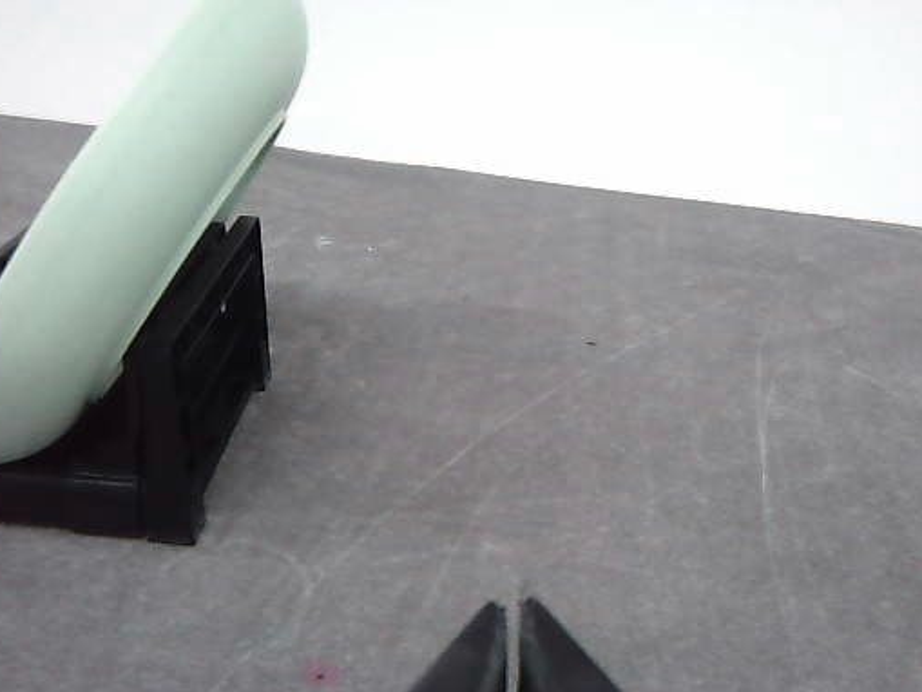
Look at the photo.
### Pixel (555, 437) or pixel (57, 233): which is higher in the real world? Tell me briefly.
The one that's higher is pixel (57, 233).

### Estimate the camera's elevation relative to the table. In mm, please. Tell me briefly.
The lens's height over the table is 205mm.

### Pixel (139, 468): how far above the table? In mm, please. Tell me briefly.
Measured up from the table, pixel (139, 468) is at 29mm.

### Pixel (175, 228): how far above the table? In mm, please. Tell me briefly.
Relative to the table, the height of pixel (175, 228) is 118mm.

